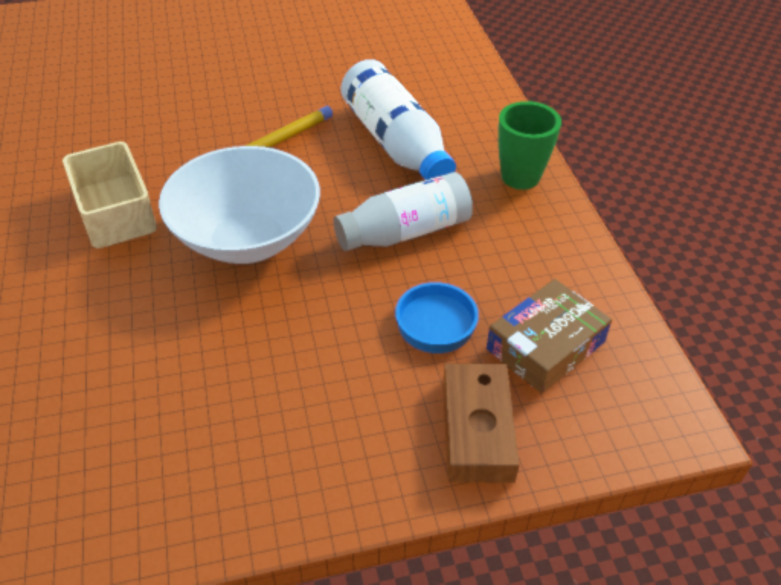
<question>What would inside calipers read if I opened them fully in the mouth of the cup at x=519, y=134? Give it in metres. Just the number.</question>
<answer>0.045</answer>
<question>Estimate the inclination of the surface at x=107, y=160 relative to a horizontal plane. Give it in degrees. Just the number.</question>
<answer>90</answer>
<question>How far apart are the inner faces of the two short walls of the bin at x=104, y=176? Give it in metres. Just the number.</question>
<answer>0.080</answer>
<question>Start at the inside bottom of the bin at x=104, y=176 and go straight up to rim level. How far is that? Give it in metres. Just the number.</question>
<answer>0.036</answer>
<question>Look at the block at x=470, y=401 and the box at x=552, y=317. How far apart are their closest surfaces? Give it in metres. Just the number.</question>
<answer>0.013</answer>
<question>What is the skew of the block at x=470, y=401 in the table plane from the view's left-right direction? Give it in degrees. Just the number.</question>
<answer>90</answer>
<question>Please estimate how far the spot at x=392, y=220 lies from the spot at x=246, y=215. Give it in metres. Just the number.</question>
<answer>0.135</answer>
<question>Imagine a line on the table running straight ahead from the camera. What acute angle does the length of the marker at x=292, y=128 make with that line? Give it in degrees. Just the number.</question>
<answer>47</answer>
